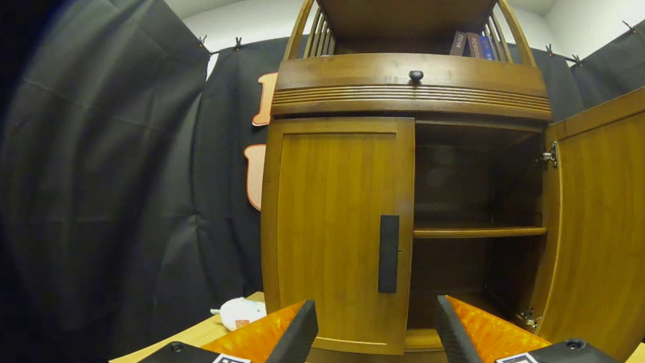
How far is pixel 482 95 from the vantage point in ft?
1.218

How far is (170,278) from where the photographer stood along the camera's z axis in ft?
2.818

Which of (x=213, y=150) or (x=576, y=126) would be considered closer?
(x=576, y=126)

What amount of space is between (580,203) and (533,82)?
0.283 metres

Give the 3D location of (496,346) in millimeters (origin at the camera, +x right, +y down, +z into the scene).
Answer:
(68, 80, 66)

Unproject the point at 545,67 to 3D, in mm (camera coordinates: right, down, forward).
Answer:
(1002, -646, 734)

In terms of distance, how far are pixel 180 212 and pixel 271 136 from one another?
749 mm

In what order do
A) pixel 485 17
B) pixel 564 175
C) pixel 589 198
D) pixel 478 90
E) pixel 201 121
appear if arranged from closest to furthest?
1. pixel 589 198
2. pixel 564 175
3. pixel 478 90
4. pixel 485 17
5. pixel 201 121

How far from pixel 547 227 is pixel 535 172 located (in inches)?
5.48

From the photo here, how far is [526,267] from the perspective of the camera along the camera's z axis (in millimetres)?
381

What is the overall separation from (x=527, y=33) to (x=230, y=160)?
1.684 metres

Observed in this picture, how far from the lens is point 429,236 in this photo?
1.283ft

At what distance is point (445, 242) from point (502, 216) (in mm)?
198

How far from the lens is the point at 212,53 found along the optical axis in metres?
1.215

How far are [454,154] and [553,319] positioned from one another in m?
0.584

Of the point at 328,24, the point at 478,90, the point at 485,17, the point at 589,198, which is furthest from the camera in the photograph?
the point at 328,24

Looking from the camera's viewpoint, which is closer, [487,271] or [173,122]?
[487,271]

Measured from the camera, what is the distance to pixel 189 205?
3.332ft

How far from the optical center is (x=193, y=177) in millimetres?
1046

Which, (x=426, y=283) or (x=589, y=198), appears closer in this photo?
(x=589, y=198)

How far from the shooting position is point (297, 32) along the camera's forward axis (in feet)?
1.820

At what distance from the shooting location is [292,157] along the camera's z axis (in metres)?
0.470

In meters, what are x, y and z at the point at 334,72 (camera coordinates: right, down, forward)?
(0.016, -0.244, 0.464)
